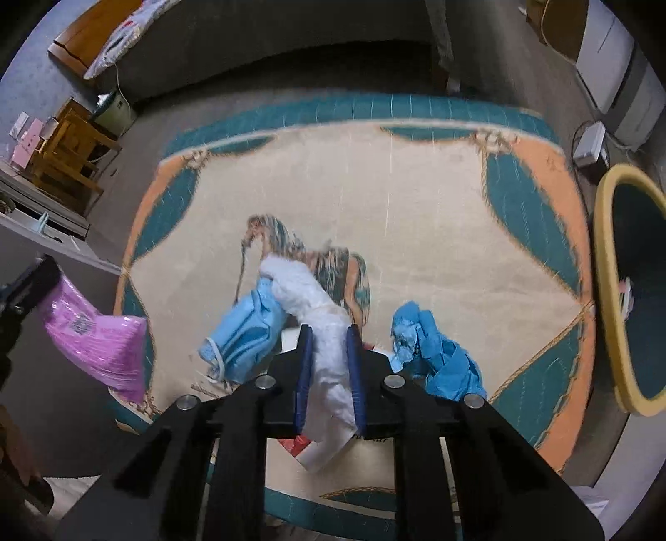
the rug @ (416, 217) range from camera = 18 cm
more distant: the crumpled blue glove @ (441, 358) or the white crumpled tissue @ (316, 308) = The white crumpled tissue
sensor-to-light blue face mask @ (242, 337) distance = 16 cm
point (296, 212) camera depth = 21 cm
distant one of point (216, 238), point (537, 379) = Point (216, 238)
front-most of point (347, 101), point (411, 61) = Point (347, 101)
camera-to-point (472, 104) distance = 18 cm
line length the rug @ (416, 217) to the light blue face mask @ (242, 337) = 15 cm
